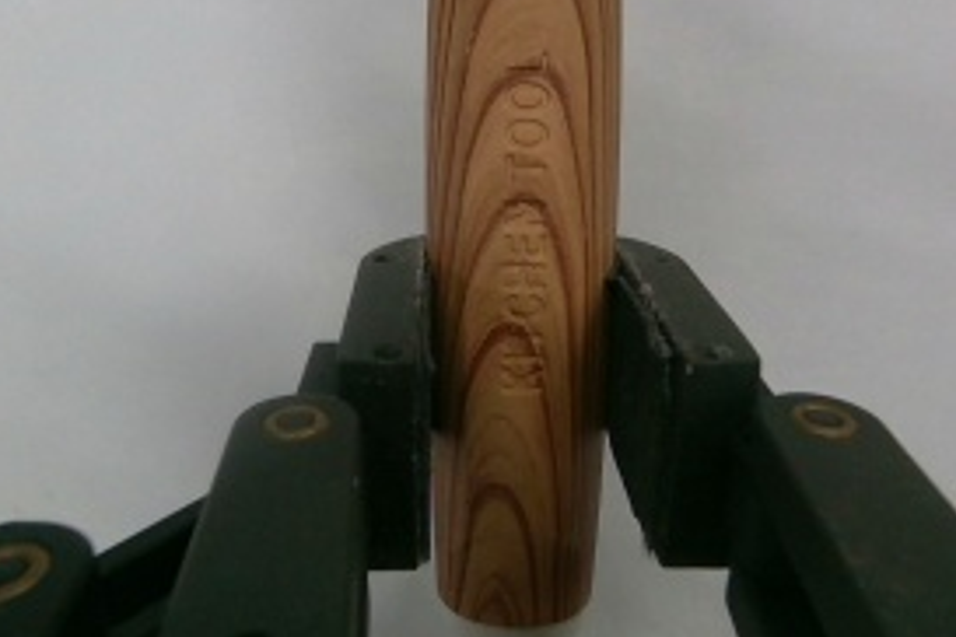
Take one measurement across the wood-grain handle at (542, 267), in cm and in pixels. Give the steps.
Real size ≈ 2.2 cm
Opposite edges: (432, 267), (611, 267)
Size in pixels = 611 - 432 = 179 px
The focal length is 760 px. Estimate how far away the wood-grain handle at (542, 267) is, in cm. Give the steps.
Depth = focal length · real size / size in pixels = 760 · 2.2 / 179 = 9.3 cm
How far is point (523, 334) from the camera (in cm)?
9.2
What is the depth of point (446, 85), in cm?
9.1
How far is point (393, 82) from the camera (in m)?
0.142
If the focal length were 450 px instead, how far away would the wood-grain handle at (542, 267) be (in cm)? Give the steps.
Depth = focal length · real size / size in pixels = 450 · 2.2 / 179 = 5.5 cm
